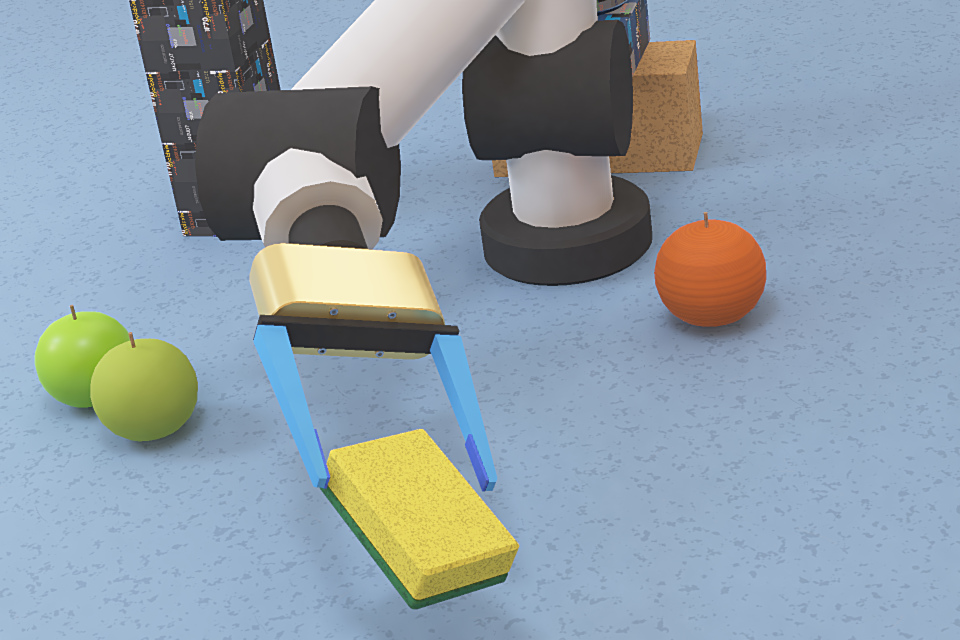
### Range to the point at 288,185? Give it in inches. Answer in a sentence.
The point at 288,185 sits 41.6 inches from the camera.

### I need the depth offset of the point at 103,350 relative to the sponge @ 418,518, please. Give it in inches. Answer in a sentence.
Seen from the camera, the point at 103,350 lies further off than the sponge @ 418,518 by about 11.4 inches.

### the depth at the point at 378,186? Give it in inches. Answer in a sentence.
Along the camera's viewing axis, the point at 378,186 is 43.7 inches out.

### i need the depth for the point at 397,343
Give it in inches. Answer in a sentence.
The distance from the camera to the point at 397,343 comes out to 39.7 inches.

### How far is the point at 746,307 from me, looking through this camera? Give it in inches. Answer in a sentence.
The distance from the camera to the point at 746,307 is 45.7 inches.

